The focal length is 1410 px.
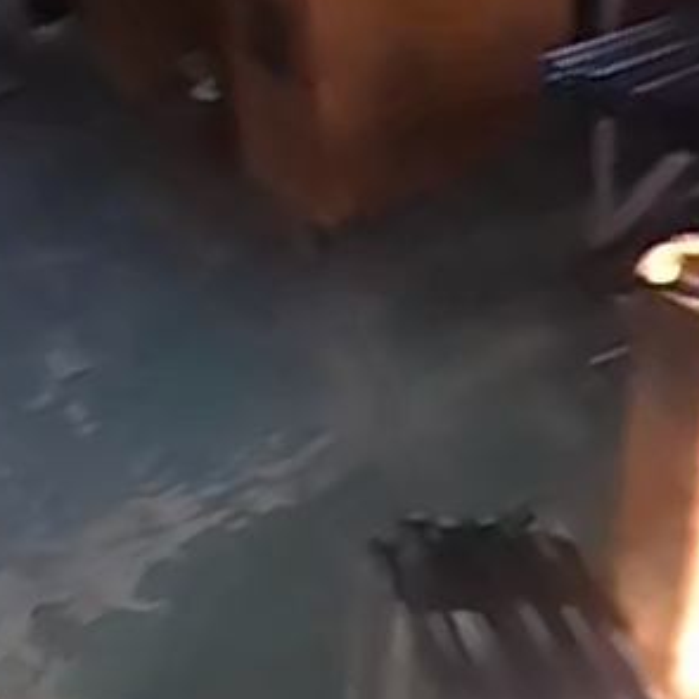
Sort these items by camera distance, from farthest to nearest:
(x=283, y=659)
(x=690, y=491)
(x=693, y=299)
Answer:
(x=283, y=659)
(x=690, y=491)
(x=693, y=299)

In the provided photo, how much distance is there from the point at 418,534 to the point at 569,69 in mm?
1303

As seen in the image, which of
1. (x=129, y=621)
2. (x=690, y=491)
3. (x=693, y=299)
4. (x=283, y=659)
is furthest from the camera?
(x=129, y=621)

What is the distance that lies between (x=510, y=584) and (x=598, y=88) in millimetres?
1274

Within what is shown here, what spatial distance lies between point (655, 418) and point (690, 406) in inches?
1.04

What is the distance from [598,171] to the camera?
2.509 meters

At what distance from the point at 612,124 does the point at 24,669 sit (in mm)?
1262

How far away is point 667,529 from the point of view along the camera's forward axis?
898 mm

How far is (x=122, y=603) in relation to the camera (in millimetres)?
2067

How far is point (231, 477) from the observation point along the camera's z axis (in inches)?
89.58

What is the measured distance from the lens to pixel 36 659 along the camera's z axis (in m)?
1.978

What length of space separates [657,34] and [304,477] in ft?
3.102

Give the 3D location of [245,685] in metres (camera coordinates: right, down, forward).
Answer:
(-0.133, 0.435, 1.862)

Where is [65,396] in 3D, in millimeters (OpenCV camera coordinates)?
(-488, 80, 2473)

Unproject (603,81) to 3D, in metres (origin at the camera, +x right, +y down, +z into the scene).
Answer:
(0.400, -0.423, 2.181)

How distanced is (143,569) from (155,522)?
10.4 centimetres

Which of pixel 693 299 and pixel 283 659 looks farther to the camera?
pixel 283 659

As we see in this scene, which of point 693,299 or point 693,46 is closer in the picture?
point 693,299

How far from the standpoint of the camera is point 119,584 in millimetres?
2079

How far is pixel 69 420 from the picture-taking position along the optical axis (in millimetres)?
2417

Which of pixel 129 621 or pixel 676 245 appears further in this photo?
pixel 129 621

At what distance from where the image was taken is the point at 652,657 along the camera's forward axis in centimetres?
94.0

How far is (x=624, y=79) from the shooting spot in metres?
2.193
